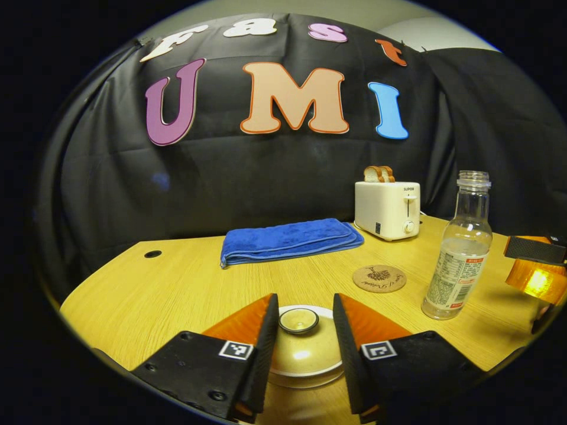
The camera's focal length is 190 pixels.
depth from camera for the bottle at (459, 259)
I need it in millimeters. Roughly is fine.
Answer: 112
depth from camera for the white toaster at (388, 203)
I need it in millimeters. Roughly is fine.
Answer: 382
depth from camera for the wooden table at (165, 289)
I need it in millimeters. Roughly is fine.
Answer: 267
depth from camera for the round cork coaster at (379, 278)
I need it in millimeters. Roughly is fine.
Answer: 249
